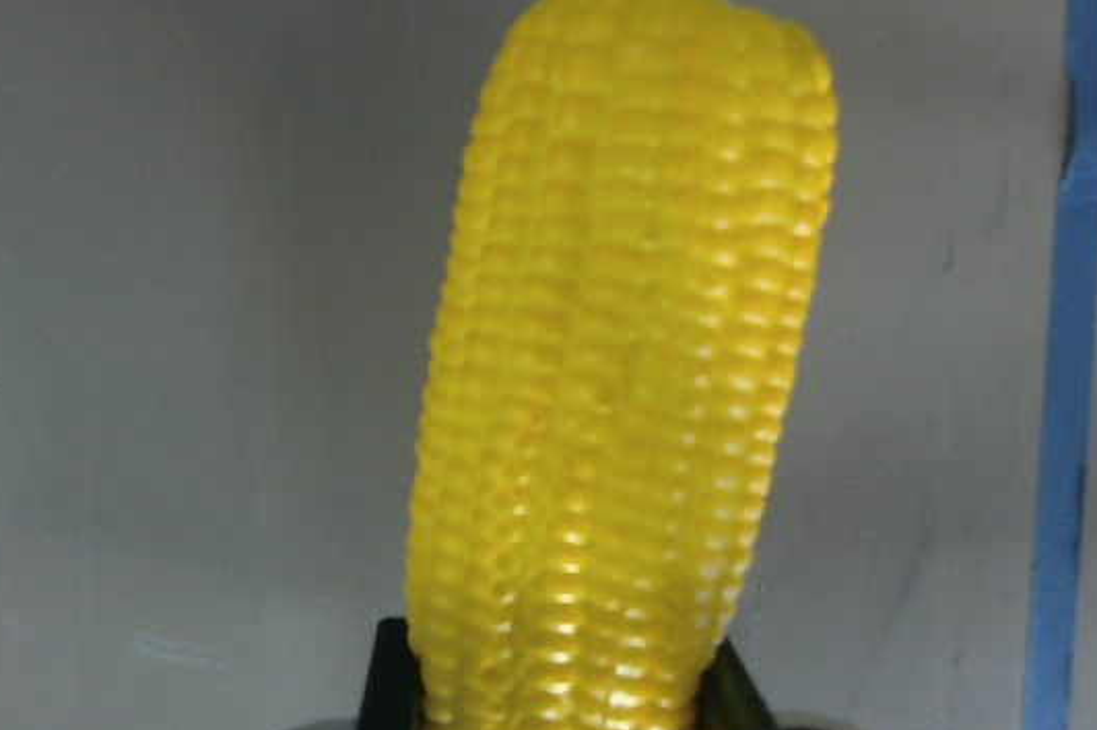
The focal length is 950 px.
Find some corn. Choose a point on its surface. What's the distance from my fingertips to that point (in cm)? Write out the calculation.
Where the fingertips would meet: pixel (543, 673), depth ≈ 16.0 cm
Corn: pixel (640, 213), depth ≈ 12.5 cm
Forward = object depth - fingertip depth = 12.5 - 16.0 = -3.5 cm
Right of the fingertips ≈ 1.0 cm
Down from the fingertips ≈ -7.3 cm
Distance = sqrt(forward^2 + right^2 + down^2) = sqrt((-3.5)^2 + 1.0^2 + (-7.3)^2) = 8.2 cm
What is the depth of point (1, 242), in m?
0.186
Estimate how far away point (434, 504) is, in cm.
13.9
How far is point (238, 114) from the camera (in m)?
0.185
